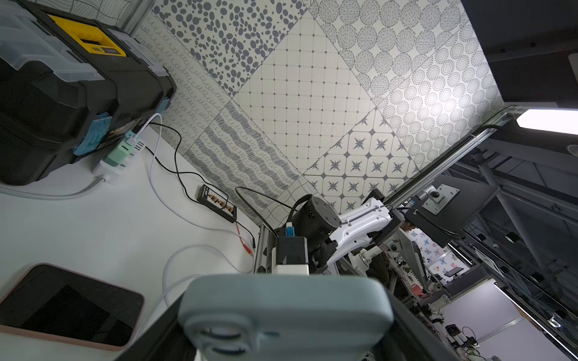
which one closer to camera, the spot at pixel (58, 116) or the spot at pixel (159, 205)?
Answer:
the spot at pixel (58, 116)
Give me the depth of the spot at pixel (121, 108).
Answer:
38.3 centimeters
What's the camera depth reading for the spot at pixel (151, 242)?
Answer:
42.1 centimeters
